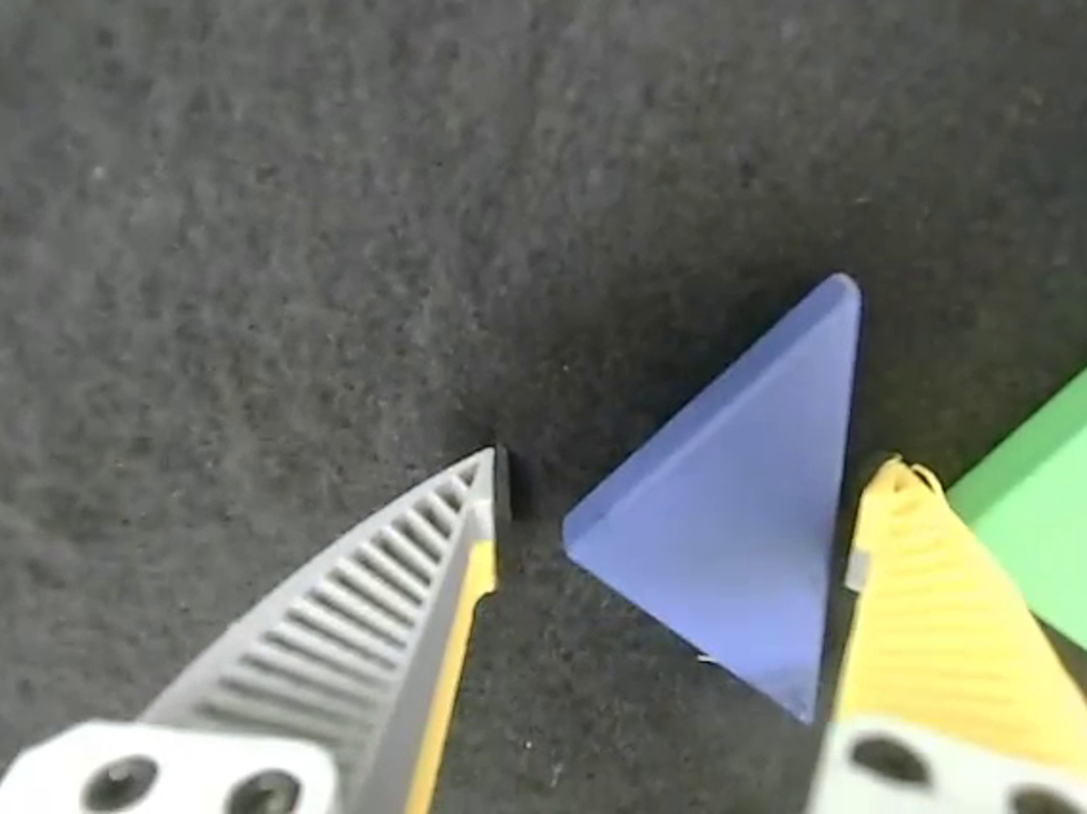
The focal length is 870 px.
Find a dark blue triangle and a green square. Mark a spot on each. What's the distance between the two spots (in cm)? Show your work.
Dark blue triangle: pixel (740, 537), depth: about 10.7 cm
Green square: pixel (1084, 509), depth: about 10.0 cm
Difference in the image plane: about 3.8 cm
Depth difference = 10.7 - 10.0 = 0.7 cm
Distance = sqrt(difference in the image plane^2 + depth difference^2) = sqrt(3.8^2 + 0.7^2) = 3.9 cm
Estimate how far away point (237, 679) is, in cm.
8.4
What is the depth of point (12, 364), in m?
0.104
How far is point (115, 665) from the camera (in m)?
0.127
